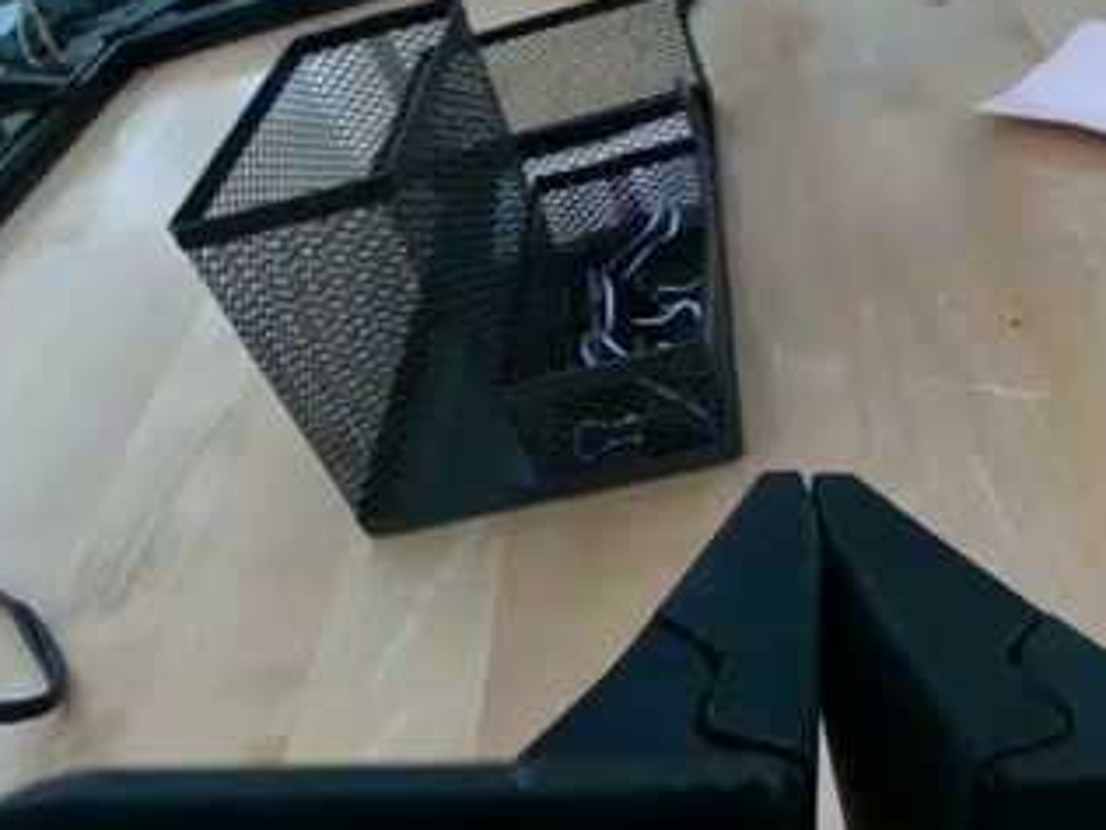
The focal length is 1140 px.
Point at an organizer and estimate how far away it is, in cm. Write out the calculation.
Position in the image: (495, 267)
Endpoints: (408, 9), (516, 506)
Span in the image = √((516 - 408)² + (506 - 9)²) = 509 px
True span ≈ 14.0 cm
Depth = focal length · true span / span in the image = 1140 · 14.0 / 509 = 31.4 cm
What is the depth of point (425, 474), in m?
0.298
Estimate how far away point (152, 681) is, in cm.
27.7
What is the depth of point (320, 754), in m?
0.245
